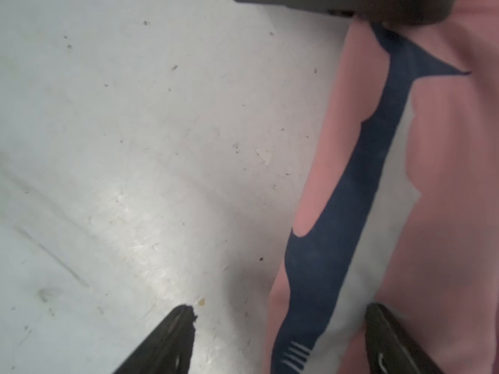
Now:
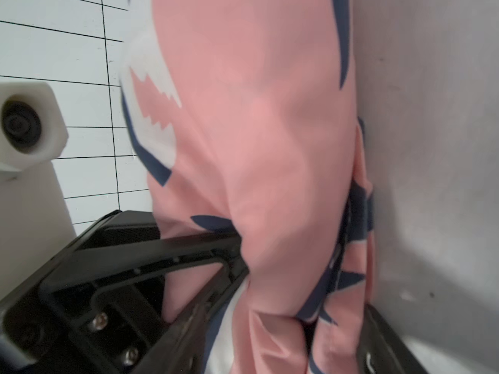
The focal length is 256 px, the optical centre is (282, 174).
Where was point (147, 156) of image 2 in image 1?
moved
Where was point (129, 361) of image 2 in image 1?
moved
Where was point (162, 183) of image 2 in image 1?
moved
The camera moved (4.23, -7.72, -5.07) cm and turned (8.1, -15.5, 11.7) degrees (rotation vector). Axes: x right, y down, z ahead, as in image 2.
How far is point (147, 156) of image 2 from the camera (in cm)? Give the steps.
Match in image 1: it moved, so can't triangulate
Estimated depth ≈ 9.2 cm
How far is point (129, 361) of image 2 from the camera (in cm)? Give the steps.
Match in image 1: it moved, so can't triangulate
Estimated depth ≈ 10.1 cm
